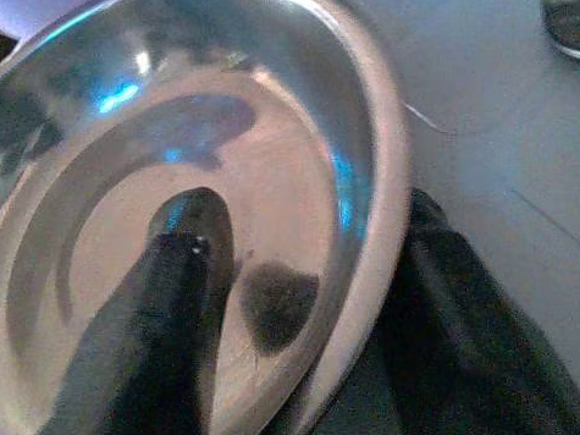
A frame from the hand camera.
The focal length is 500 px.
1. Can you tell me which is farther away, the spot at (563, 285) or the plate at (101, 177)?
The plate at (101, 177) is farther.
2. Determine the distance from the spot at (427, 124) to the plate at (101, 177). Round it.
About 11 cm.
3. Can you tell if the spot at (335, 38) is more than 23 cm away from the camera? Reply YES or NO.
NO
4. Under 4.6 cm from the camera, the spot at (266, 263)? Reply YES or NO.
NO
